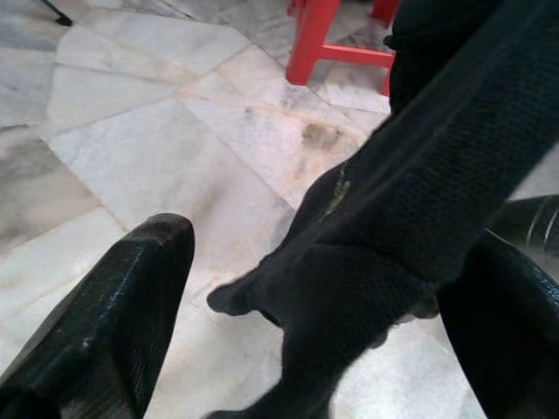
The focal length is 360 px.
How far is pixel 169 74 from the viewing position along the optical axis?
0.942 m

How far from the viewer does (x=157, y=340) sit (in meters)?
0.074

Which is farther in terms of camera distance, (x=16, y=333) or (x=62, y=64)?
(x=62, y=64)

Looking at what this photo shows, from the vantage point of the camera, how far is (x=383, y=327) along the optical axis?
0.056 m

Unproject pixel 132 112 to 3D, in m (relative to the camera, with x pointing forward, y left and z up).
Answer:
(0.880, 0.375, 0.247)

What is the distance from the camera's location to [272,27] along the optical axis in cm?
108.2

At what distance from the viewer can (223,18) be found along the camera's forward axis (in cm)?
105.9

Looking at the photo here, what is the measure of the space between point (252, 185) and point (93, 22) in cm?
65.4

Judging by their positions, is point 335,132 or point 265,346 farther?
point 335,132

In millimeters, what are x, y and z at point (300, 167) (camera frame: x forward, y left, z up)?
(910, -49, 111)

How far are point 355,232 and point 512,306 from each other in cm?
3.3

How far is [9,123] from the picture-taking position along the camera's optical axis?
0.827 meters

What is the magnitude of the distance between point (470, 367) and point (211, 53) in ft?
3.505

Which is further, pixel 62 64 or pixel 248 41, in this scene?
pixel 248 41

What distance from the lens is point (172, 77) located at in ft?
3.086

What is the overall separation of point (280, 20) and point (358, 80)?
314mm

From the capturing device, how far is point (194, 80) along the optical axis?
3.115 feet
